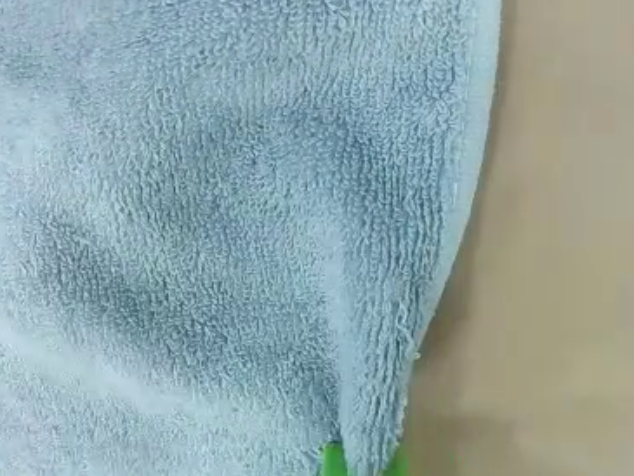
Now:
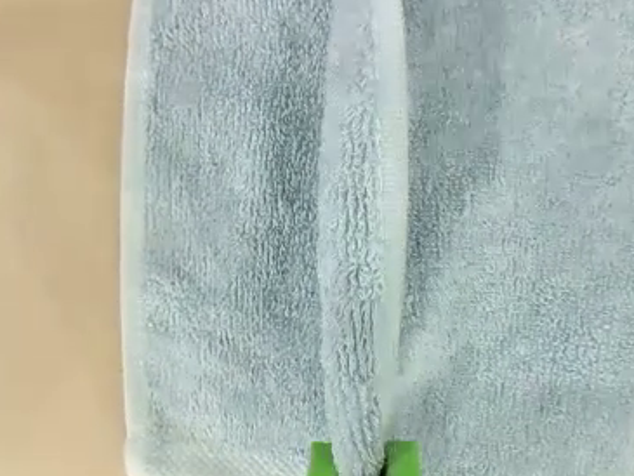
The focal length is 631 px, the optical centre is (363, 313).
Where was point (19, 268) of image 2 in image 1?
out of view
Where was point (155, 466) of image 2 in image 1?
out of view
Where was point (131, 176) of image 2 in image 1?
out of view
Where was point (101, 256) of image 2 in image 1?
out of view
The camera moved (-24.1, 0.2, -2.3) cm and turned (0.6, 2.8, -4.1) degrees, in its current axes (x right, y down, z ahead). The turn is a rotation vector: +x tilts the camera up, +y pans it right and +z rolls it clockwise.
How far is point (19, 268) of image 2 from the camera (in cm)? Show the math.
In image 1: out of view, so can't triangulate
Estimated depth ≈ 18.3 cm
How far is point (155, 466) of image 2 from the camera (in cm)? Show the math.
In image 1: out of view, so can't triangulate
Estimated depth ≈ 20.1 cm
